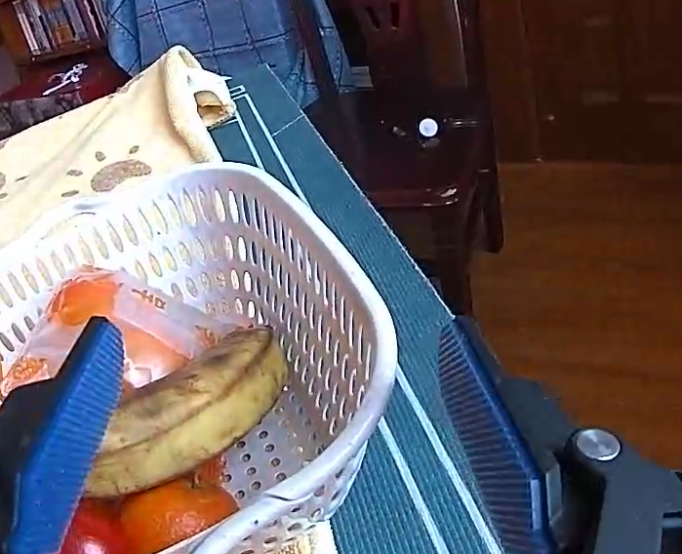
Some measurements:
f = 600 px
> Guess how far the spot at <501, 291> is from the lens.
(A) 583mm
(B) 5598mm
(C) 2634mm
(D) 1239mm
D
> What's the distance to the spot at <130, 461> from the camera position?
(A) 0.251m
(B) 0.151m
B
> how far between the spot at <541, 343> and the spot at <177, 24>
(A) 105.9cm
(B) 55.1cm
A
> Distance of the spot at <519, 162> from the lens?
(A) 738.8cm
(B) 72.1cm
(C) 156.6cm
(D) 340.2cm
C
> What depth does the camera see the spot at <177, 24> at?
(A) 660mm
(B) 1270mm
B
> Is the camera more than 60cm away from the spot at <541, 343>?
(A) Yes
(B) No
A
